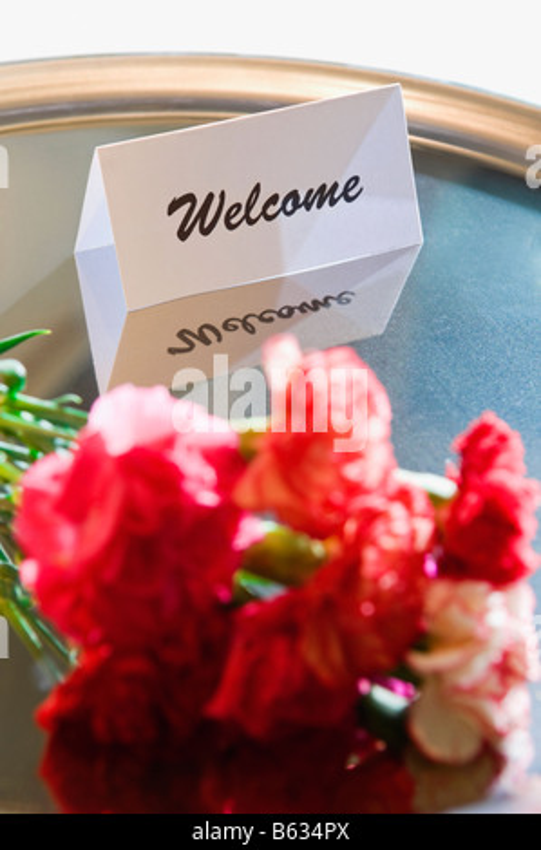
<question>In the actual world, the green stem located at (47, 411) is how far from the red carnation located at (132, 521) (cm)? Tell me briefly.</question>
<answer>Approximately 10.0 cm.</answer>
<question>how wide the red carnation located at (132, 521) is (cm)? Tell me briefly.</question>
<answer>5.2 cm or so.</answer>
<question>Tell me how wide the green stem located at (47, 411) is. I need it in cm. Answer in a sentence.</question>
<answer>I'd estimate 0.4 cm.</answer>
<question>Tell me how far into the scene the green stem located at (47, 411) sits, measured from the camera. I need it in cm. Tell me briefly.</question>
<answer>About 49.9 cm from the camera.</answer>
